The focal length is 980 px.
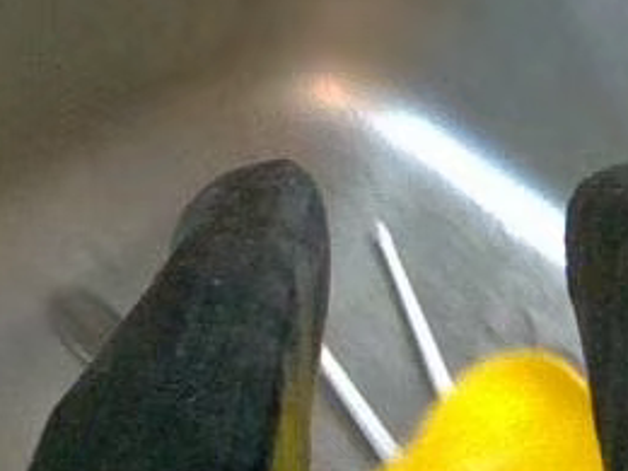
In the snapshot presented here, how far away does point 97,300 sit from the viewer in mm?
291

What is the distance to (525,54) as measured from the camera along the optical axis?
0.341 m

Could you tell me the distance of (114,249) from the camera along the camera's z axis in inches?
11.97

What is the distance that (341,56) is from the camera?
357mm

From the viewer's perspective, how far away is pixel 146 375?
0.065 meters

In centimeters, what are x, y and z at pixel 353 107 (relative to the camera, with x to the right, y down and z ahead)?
(1.5, -4.9, 36.5)

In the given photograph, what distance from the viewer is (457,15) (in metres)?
0.343

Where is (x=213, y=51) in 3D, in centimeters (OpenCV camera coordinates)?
(-3.5, -6.3, 33.0)

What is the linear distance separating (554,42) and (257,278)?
0.938ft

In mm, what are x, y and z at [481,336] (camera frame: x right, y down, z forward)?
(58, 35, 336)

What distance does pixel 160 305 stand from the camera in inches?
2.81

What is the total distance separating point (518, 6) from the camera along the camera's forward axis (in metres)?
0.335

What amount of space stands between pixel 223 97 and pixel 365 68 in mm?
56

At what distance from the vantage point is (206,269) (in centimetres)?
7.4

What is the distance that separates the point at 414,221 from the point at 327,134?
1.82 inches

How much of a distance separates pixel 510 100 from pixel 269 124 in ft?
0.294

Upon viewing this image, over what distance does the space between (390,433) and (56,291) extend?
107 mm
